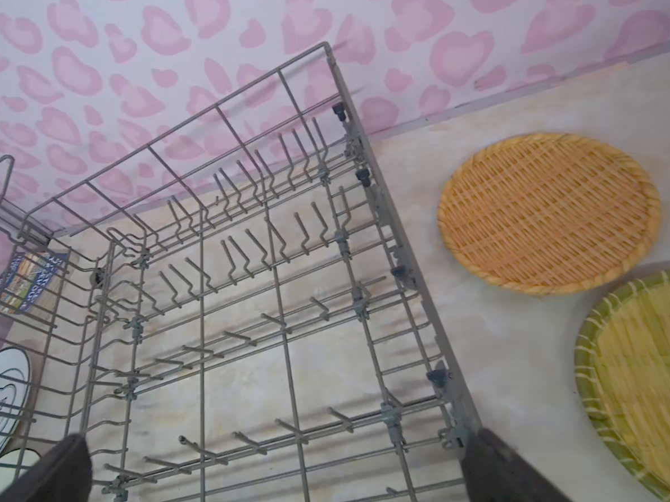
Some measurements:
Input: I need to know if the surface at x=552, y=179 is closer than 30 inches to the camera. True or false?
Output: True.
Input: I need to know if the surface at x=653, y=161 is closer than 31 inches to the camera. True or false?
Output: True.
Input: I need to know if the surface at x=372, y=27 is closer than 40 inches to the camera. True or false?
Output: True.
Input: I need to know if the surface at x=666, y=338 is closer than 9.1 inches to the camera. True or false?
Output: False.
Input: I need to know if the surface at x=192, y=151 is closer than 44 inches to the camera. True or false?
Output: True.
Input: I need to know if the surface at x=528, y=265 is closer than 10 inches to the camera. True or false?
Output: False.
